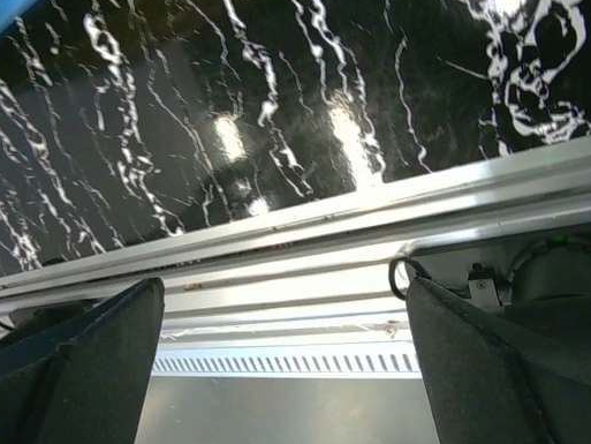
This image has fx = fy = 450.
Q1. What's the range from the camera to point (360, 24)?
A1. 0.284 m

Q2. So how far is point (360, 24) from point (477, 209)?
A2. 0.143 m

Q3. Range to point (477, 209)?
A3. 0.306 m

Q4. Looking at this photo, what's the depth of point (396, 45)?
A4. 0.280 m

Q5. Which is the closer of the two, point (380, 419) or point (15, 376)?
A5. Point (15, 376)

Q6. closest to cam between point (257, 430) and point (506, 424)?
A6. Point (506, 424)

Q7. Let me check the distance from point (257, 430) to point (15, 376).
A7. 0.494 m

